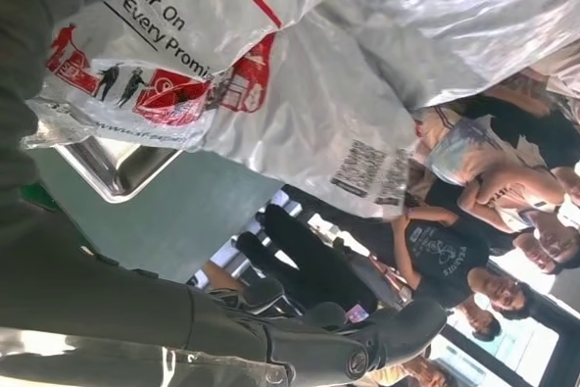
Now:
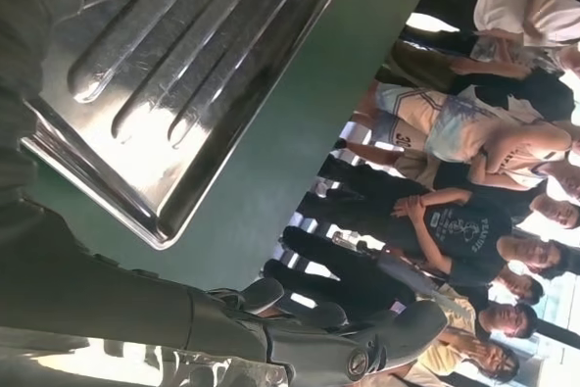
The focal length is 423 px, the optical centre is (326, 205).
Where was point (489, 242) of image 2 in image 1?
[461, 270]
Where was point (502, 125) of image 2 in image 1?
[504, 160]
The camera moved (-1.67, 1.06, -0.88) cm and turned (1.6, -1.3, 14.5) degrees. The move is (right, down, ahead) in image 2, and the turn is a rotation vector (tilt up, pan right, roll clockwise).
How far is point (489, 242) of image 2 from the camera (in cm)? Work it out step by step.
Match in image 1: (461, 270)
Lens distortion: small
With the camera's turn undone = (461, 270) rotated by (-1.6, 1.3, -14.5) degrees = (486, 245)
Shift in x = 486 − 489 = -3 px, too small to triangulate
Depth ≈ 185.0 cm
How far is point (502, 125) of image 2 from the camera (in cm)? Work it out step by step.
Match in image 1: (504, 160)
Lens distortion: small
With the camera's turn undone = (504, 160) rotated by (-1.6, 1.3, -14.5) degrees = (499, 127)
Shift in x = 499 − 502 = -3 px, too small to triangulate
Depth ≈ 156.0 cm
